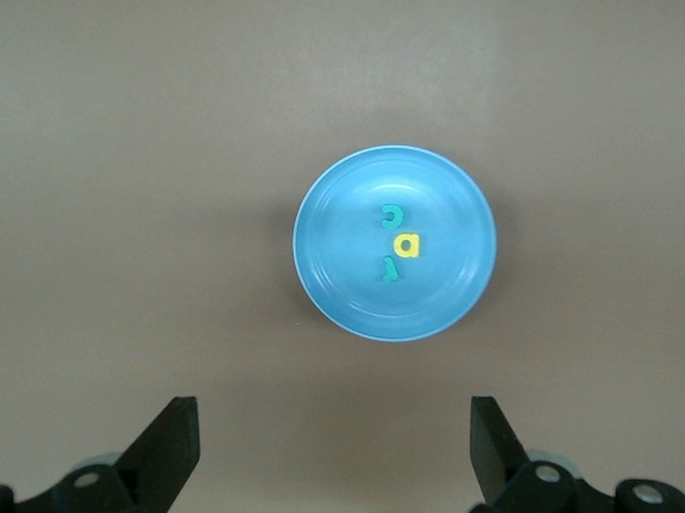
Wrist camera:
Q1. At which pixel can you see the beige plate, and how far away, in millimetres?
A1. No beige plate in this image.

Q2. Locate the blue plate with one point.
A2. (339, 255)

